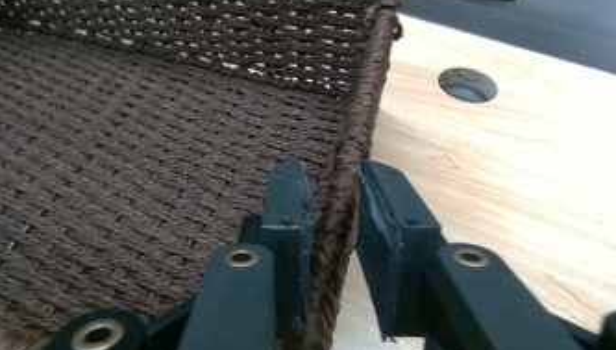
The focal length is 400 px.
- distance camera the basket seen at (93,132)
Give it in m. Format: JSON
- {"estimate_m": 0.274}
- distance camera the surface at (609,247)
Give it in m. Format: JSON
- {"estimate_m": 0.244}
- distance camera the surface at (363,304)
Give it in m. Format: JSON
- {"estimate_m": 0.216}
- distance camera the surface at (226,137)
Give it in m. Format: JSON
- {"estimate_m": 0.274}
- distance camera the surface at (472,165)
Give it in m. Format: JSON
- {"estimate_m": 0.285}
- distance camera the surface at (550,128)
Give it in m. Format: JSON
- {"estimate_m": 0.313}
